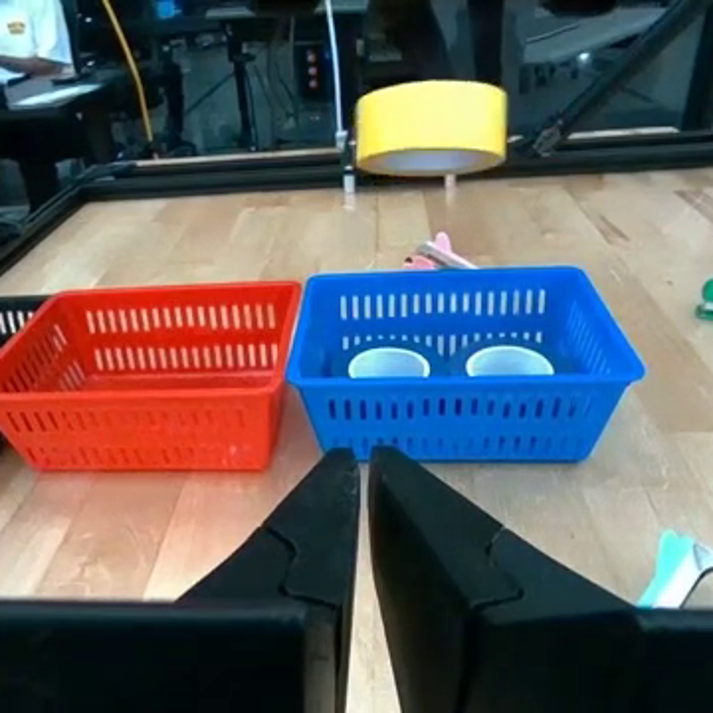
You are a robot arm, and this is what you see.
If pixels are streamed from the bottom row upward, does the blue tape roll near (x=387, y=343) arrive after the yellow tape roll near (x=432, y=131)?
No.
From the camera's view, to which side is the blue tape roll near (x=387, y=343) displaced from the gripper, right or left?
Right.
